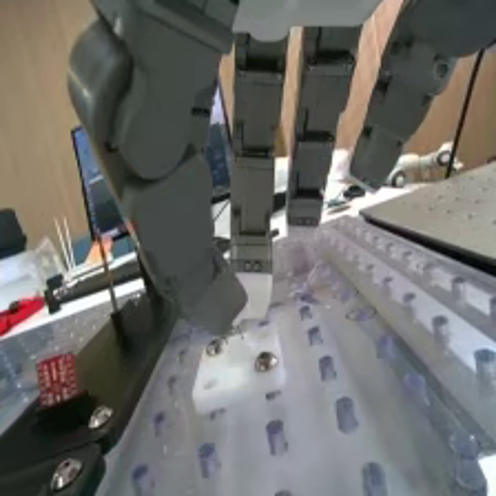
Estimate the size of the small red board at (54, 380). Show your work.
Actual size ≈ 1.9 cm
Opposite edges: (38, 382), (76, 378)
Size in the image = √((76 − 38)² + (382 − 378)²) = 38 px
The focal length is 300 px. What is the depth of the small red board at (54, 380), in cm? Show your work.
Distance = focal length × actual size ÷ size in the image = 300 × 1.9 ÷ 38 = 15.0 cm
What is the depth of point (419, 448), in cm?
8.3
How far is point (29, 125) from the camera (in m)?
2.62
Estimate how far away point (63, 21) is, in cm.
251.1
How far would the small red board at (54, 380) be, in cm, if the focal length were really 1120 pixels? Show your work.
Distance = focal length × actual size ÷ size in the image = 1120 × 1.9 ÷ 38 = 56.0 cm
